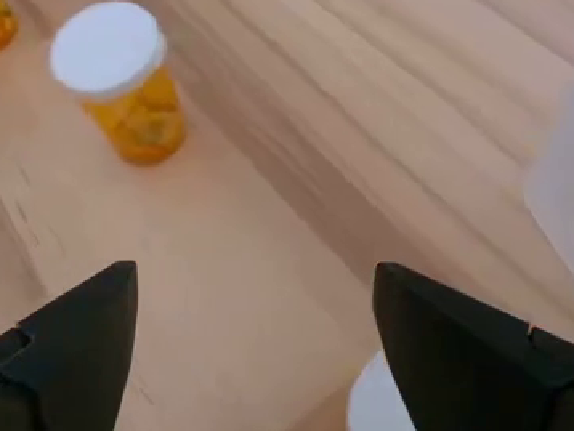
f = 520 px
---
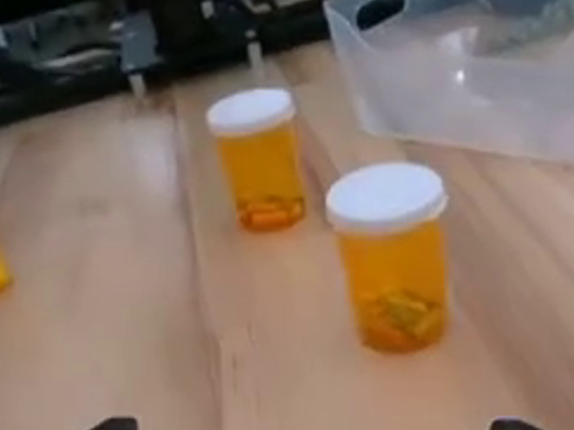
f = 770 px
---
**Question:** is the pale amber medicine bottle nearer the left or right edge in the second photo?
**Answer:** Right.

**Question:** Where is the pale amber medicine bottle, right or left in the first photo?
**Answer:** Left.

